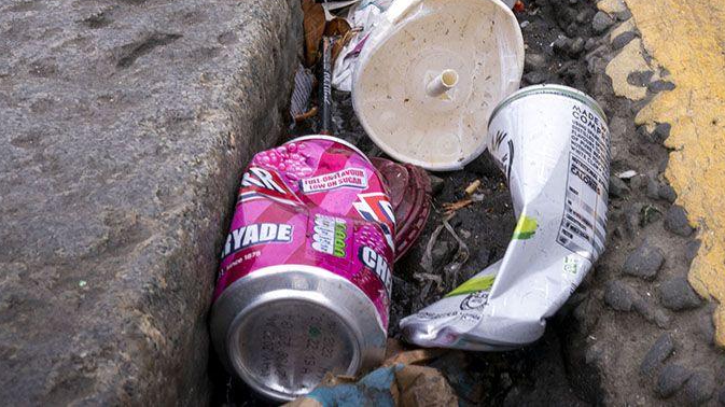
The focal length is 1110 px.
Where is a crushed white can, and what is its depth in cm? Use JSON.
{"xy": [544, 229], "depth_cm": 43.8}
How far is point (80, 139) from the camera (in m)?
0.420
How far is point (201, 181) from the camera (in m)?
0.412
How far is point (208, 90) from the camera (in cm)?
44.9
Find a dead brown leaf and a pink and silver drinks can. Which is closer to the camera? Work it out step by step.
Dead brown leaf: pixel (312, 29), depth ≈ 61.7 cm
Pink and silver drinks can: pixel (305, 269), depth ≈ 39.7 cm
Comparison: 39.7 < 61.7
Answer: pink and silver drinks can
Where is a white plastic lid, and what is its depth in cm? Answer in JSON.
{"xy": [436, 74], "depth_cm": 54.0}
